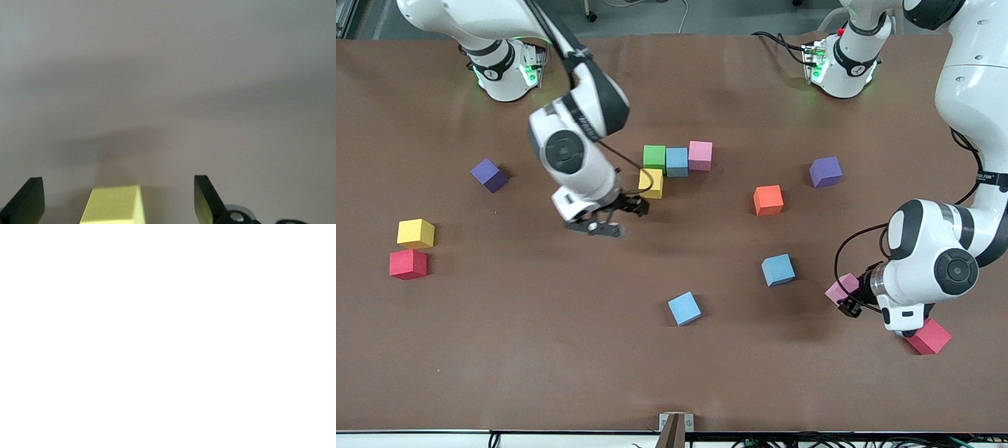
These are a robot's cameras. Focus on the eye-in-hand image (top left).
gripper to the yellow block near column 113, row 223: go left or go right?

left

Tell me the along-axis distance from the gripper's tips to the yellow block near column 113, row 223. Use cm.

9.9cm

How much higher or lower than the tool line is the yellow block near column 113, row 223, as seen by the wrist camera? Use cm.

9.9cm down

